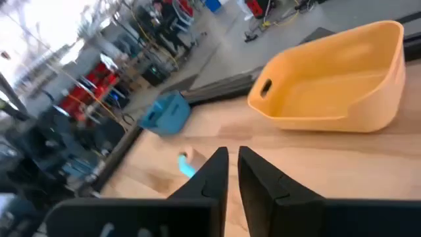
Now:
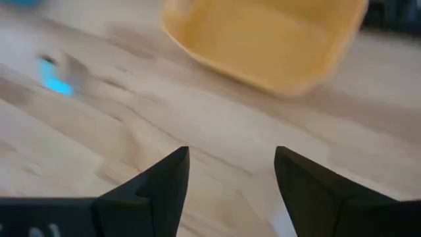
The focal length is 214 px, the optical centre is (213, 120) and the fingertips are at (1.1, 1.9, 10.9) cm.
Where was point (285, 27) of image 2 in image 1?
[350, 82]
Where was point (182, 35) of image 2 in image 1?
[268, 111]
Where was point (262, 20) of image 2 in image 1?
[329, 85]
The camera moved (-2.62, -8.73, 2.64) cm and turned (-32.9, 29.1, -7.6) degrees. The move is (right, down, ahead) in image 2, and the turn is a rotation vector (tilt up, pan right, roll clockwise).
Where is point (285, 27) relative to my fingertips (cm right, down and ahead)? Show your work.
Match in image 1: (350, 82)
Lens distortion: small
Corrected for the turn = (350, 82) rotated by (32.9, -29.1, 7.6) degrees = (254, -40)
Disparity in y = -40 - 27 = -67 px
Pixels from centre = -40 - 120 = -160 px
Depth = (focal length * move down - pixels from centre * move ahead) / disparity = (214 * (-8.73) - (-160) * 2.64) / (-67) = (-1868.22 - (-422.4)) / (-67) = -1445.82 / (-67) = 21.6 cm
Right of the camera = (x - centre x) * depth / focal length = (285 - 213) * 21.6 / 214 = 7.3 cm
Down from the camera = (y - centre y) * depth / focal length = (27 - 120) * 21.6 / 214 = -9.4 cm
From the fingertips = (right, down, depth) - fingertips = (7.3, -9.4, 21.6) - (1.1, 1.9, 10.9) = (6.2, -11.3, 10.7) cm
Between the fingers? no
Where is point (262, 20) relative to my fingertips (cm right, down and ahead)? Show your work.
Match in image 1: (329, 85)
Lens distortion: small
Corrected for the turn = (329, 85) rotated by (32.9, -29.1, 7.6) degrees = (234, -44)
Disparity in y = -44 - 20 = -64 px
Pixels from centre = -44 - 120 = -164 px
Depth = (focal length * move down - pixels from centre * move ahead) / disparity = (214 * (-8.73) - (-164) * 2.64) / (-64) = (-1868.22 - (-432.96)) / (-64) = -1435.26 / (-64) = 22.4 cm
Right of the camera ~ 5.2 cm
Down from the camera ~ -10.7 cm
From the fingertips = (right, down, depth) - fingertips = (5.2, -10.7, 22.4) - (1.1, 1.9, 10.9) = (4.1, -12.6, 11.5) cm
Between the fingers? no
